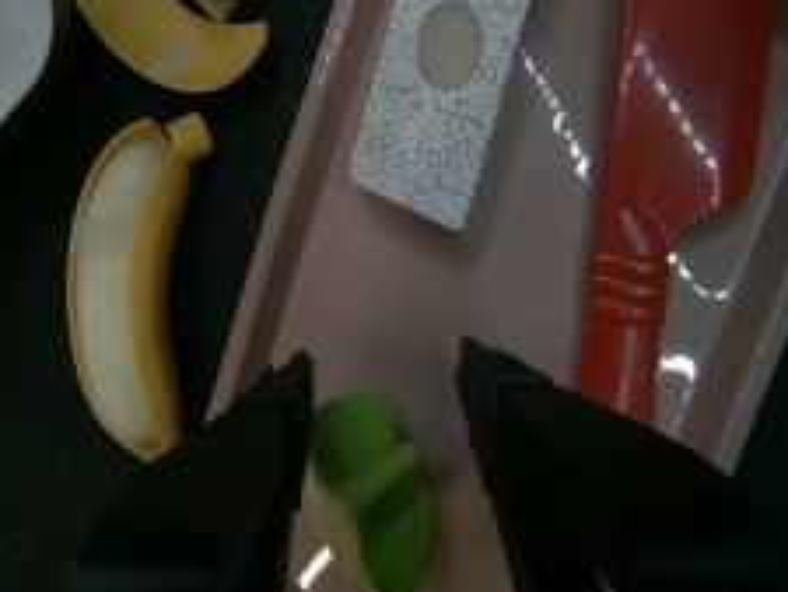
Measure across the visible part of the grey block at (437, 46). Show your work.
Actual span: about 3.6 cm
Endpoints: (387, 32), (508, 66)
Span in the image = sqrt((508 - 387)^2 + (66 - 32)^2) = 126 px
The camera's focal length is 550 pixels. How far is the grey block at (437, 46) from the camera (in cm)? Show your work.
Depth = focal length * actual span / span in the image = 550 * 3.6 / 126 = 15.7 cm
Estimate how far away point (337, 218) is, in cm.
18.5
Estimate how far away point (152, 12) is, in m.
0.184
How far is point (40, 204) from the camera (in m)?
0.213
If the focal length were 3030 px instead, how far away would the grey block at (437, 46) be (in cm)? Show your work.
Depth = focal length * actual span / span in the image = 3030 * 3.6 / 126 = 86.6 cm
